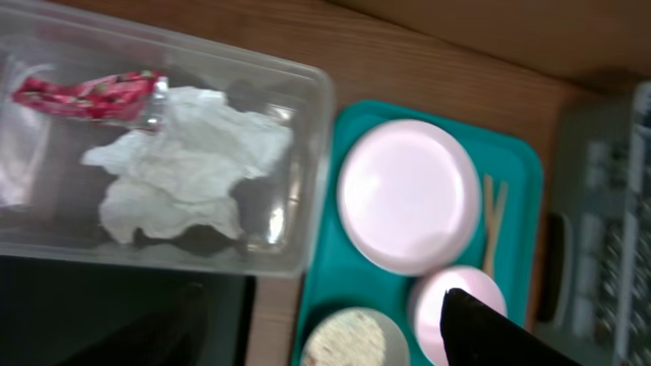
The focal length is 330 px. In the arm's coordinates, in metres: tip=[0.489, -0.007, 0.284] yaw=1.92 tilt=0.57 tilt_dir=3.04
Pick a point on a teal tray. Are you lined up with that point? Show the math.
Teal tray: at (347, 283)
Where the gripper would land: (257, 226)
Error right in the picture: about 0.108 m
Error up in the picture: about -0.069 m
Picture right, in the arm's axes = (cos(yaw), sin(yaw)) = (cos(1.92), sin(1.92)) = (-0.342, 0.940)
Picture up, in the arm's axes = (-sin(yaw), cos(yaw)) = (-0.940, -0.342)
Move = error right * picture right + error up * picture up = 0.108 * (-0.342, 0.940) + (-0.069) * (-0.940, -0.342) = (0.028, 0.125) m
Target = tip + move = (0.489, -0.007) + (0.028, 0.125) = (0.517, 0.118) m
Length of the move = sqrt(0.028^2 + 0.125^2) = 0.128 m
Lined up (within 0.02 m)? 0.128 >= 0.02, so no
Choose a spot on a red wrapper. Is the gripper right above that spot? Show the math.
Red wrapper: at (109, 98)
Where the gripper would land: (257, 226)
Error right in the picture: about -0.141 m
Error up in the picture: about 0.124 m
Picture right, in the arm's axes = (cos(yaw), sin(yaw)) = (cos(1.92), sin(1.92)) = (-0.342, 0.940)
Picture up, in the arm's axes = (-sin(yaw), cos(yaw)) = (-0.940, -0.342)
Move = error right * picture right + error up * picture up = -0.141 * (-0.342, 0.940) + 0.124 * (-0.940, -0.342) = (-0.068, -0.175) m
Target = tip + move = (0.489, -0.007) + (-0.068, -0.175) = (0.421, -0.182) m
Length of the move = sqrt((-0.068)^2 + (-0.175)^2) = 0.188 m
Lined up (within 0.02 m)? 0.188 >= 0.02, so no
